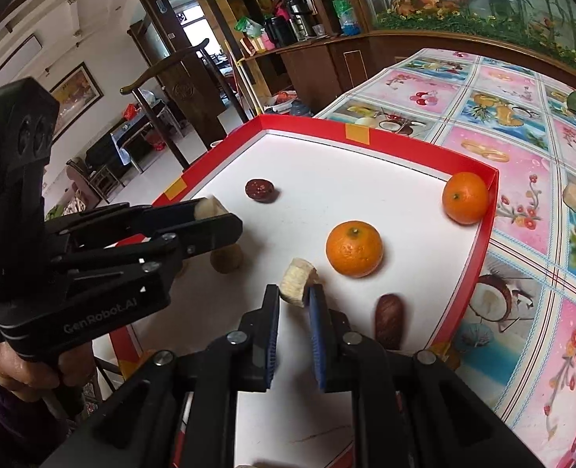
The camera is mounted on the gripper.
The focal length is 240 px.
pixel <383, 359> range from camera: 6.4 cm.
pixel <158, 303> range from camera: 7.9 cm.
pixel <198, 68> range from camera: 268.6 cm.
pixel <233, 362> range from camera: 6.8 cm.
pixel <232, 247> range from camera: 15.8 cm.
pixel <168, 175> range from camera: 240.7 cm.
